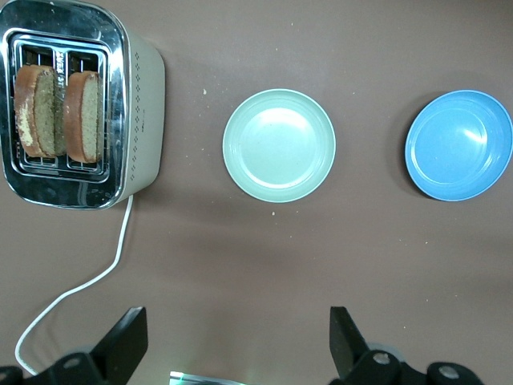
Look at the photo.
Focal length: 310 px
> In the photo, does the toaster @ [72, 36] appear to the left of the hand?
Yes.
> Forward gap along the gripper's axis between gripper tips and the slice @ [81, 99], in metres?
0.181 m.
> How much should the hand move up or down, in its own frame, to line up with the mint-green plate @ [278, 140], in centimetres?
12.6 cm up.
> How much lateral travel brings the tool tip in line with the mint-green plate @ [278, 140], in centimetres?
4.4 cm to the right.
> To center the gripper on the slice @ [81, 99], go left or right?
Left.
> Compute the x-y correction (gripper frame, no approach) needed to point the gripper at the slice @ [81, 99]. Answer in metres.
0.182 m to the left; 0.150 m up.
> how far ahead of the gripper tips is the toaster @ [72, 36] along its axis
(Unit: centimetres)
20.9 cm.
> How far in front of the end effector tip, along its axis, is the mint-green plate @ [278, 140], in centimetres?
40.8 cm.
